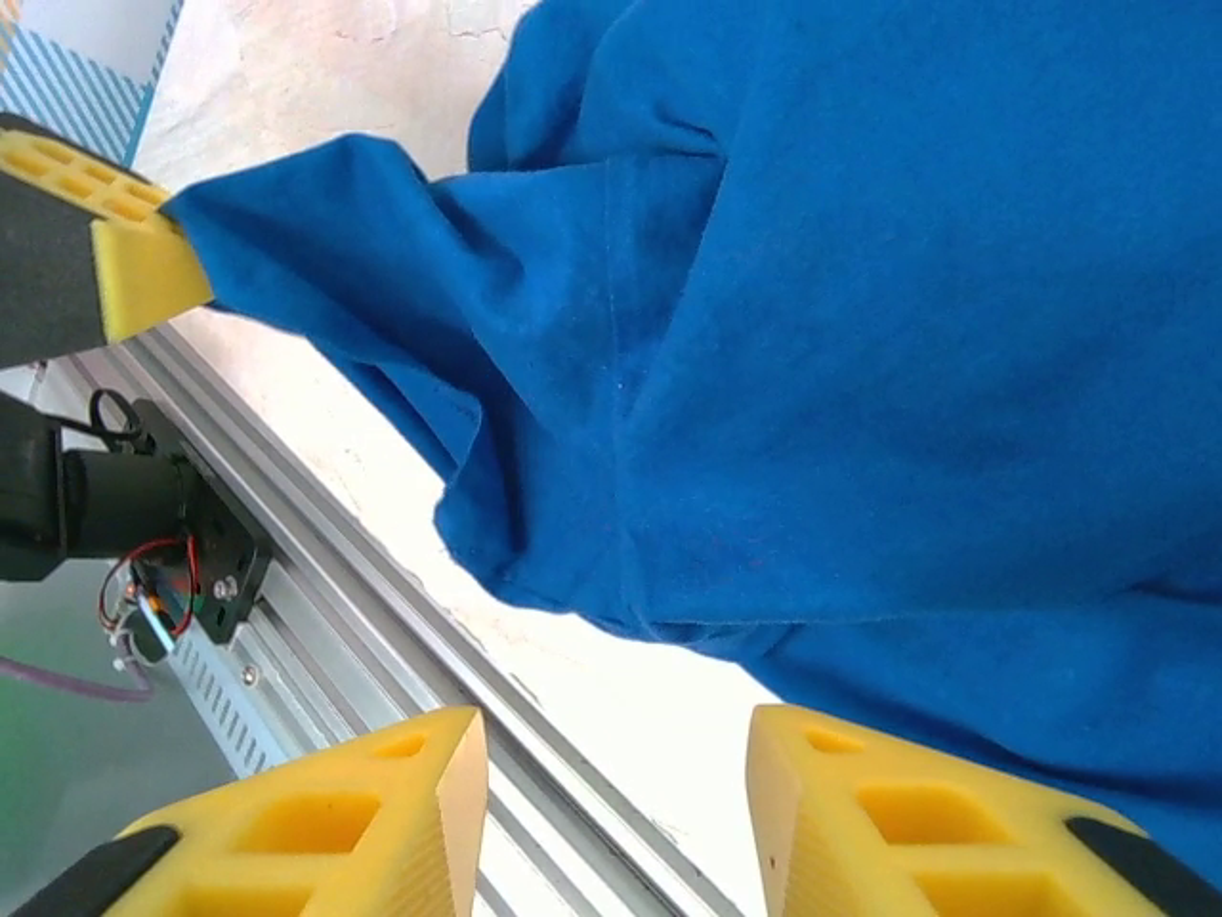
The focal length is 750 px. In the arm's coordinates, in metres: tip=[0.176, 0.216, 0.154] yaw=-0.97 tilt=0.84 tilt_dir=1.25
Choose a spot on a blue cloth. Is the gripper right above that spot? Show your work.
Blue cloth: at (905, 497)
Going straight down, the gripper lands at: (887, 660)
Offset right in the picture ≈ 0.017 m
Offset up in the picture ≈ 0.038 m
Picture right, in the arm's axes = (cos(yaw), sin(yaw)) = (cos(-0.97), sin(-0.97)) = (0.565, -0.825)
Picture up, in the arm's axes = (-sin(yaw), cos(yaw)) = (0.825, 0.565)
Move = offset right × picture right + offset up × picture up = 0.017 × (0.565, -0.825) + 0.038 × (0.825, 0.565) = (0.041, 0.007) m
New position = tip + move = (0.176, 0.216) + (0.041, 0.007) = (0.217, 0.223) m
Distance to move = √(0.041² + 0.007²) = 0.042 m
Lined up (within 0.02 m)? 0.042 ≥ 0.02, so no
